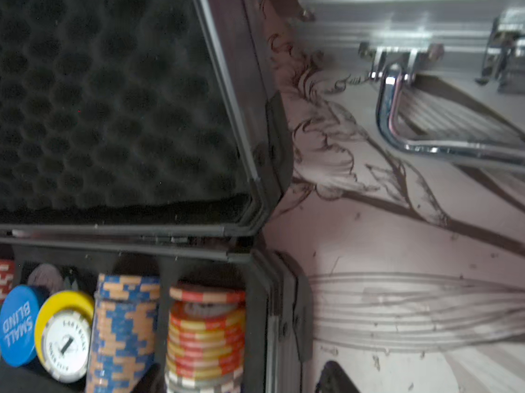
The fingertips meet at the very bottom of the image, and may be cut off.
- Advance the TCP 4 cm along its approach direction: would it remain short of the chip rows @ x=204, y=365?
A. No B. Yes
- A
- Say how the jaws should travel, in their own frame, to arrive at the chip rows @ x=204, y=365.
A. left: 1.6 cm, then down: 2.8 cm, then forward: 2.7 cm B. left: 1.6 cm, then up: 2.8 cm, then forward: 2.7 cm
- A
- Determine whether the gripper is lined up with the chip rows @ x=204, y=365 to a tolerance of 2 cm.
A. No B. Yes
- A
